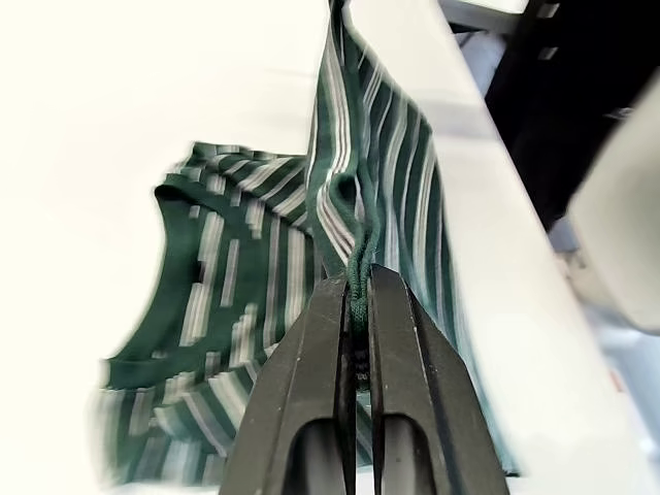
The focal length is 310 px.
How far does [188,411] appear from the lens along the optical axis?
0.165m

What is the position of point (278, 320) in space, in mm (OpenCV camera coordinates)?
(-40, 36, 204)

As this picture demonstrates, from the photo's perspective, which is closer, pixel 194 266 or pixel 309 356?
pixel 309 356

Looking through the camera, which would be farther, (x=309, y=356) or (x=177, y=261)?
(x=177, y=261)

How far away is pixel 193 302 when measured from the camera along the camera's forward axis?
207mm

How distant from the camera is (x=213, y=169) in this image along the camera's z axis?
282 millimetres

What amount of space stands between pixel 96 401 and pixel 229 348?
0.277ft

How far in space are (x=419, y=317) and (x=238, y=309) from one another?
0.161 m

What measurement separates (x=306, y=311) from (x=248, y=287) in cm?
15.4

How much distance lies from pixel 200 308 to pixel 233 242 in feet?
0.181

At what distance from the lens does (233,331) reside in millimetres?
196

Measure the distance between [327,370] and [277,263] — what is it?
0.572 feet

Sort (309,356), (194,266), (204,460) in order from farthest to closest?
(194,266), (204,460), (309,356)

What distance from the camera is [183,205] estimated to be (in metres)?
0.261

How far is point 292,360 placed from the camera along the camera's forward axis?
0.062 m

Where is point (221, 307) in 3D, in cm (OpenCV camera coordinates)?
(-7.8, 2.8, 20.5)

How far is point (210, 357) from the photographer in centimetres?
18.6

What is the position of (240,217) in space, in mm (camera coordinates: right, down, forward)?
(-80, -38, 252)

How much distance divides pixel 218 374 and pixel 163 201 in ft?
0.532

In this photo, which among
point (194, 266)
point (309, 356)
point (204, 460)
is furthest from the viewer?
point (194, 266)

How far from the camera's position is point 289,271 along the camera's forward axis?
8.90 inches

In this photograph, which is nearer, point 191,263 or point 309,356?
point 309,356

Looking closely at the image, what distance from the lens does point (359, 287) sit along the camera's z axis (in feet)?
0.260
